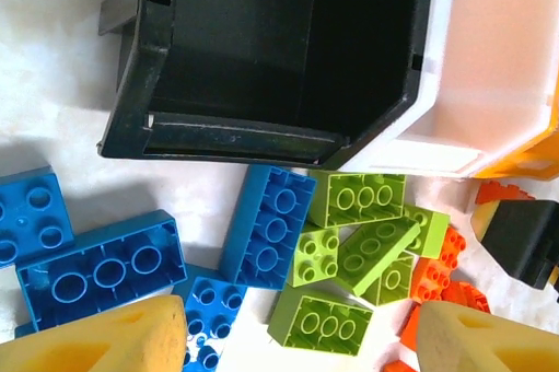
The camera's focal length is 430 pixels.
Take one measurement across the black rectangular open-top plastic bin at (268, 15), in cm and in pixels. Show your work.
Actual size ≈ 13.9 cm
Opposite edges: (101, 32), (424, 32)
Size in pixels = 424 - 101 = 323 px
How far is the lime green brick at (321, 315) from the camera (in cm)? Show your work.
Actual size ≈ 3.5 cm
Opposite edges: (311, 349), (328, 294)
Size in pixels = √((328 - 311)² + (349 - 294)²) = 58 px
Distance = focal length · actual size / size in pixels = 430 · 3.5 / 58 = 25.9 cm
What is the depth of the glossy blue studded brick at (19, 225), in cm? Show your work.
Actual size ≈ 3.3 cm
Opposite edges: (5, 176), (29, 258)
Size in pixels = √((29 - 5)² + (258 - 176)²) = 85 px
Distance = focal length · actual size / size in pixels = 430 · 3.3 / 85 = 16.7 cm
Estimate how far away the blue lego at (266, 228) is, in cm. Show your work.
Actual size ≈ 3.7 cm
Opposite edges: (233, 218), (298, 238)
Size in pixels = √((298 - 233)² + (238 - 218)²) = 68 px
Distance = focal length · actual size / size in pixels = 430 · 3.7 / 68 = 23.4 cm
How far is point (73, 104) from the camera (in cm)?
18.6
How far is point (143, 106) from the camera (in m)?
0.148
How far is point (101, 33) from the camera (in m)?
0.185
